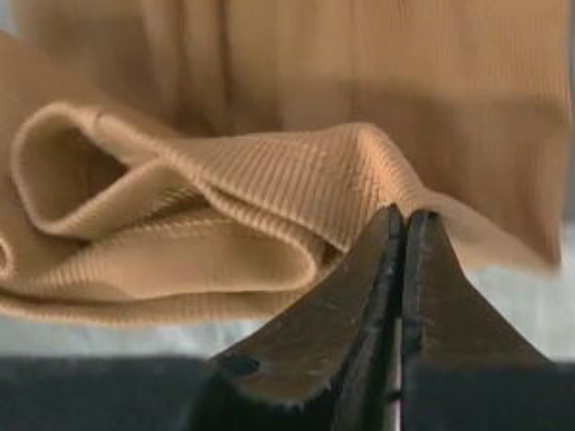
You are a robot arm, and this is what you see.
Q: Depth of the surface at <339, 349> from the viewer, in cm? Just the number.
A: 8.3
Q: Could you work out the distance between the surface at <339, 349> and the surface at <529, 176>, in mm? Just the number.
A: 142
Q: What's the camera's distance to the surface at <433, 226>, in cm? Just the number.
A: 13.2
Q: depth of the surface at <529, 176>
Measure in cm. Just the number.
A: 20.8
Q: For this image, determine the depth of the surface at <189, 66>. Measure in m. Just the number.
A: 0.255
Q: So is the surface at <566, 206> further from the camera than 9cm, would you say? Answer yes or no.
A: yes
